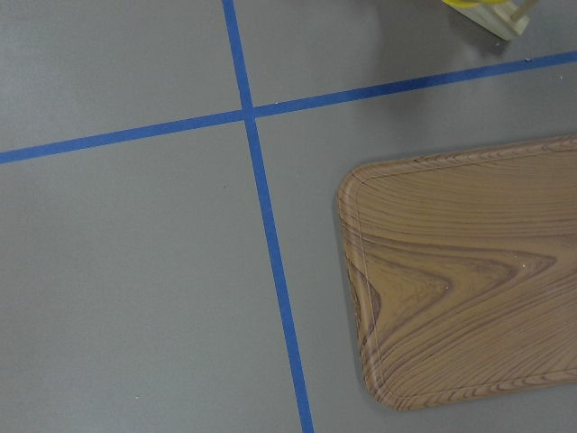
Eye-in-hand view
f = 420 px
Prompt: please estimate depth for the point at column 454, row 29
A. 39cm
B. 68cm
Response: A.

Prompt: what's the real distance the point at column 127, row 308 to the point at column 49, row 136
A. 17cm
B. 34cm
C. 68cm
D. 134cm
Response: A.

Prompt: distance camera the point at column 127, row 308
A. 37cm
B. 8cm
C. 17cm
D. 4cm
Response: A.

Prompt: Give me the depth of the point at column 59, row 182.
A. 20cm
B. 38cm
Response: B.

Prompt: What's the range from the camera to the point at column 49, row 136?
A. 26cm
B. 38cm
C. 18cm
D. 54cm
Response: B.

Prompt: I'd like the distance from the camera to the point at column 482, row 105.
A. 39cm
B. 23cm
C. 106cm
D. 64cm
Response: A.

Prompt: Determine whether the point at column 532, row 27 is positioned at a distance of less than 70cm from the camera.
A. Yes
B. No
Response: A.

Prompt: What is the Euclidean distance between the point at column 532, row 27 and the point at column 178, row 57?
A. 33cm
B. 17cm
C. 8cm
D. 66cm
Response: A.

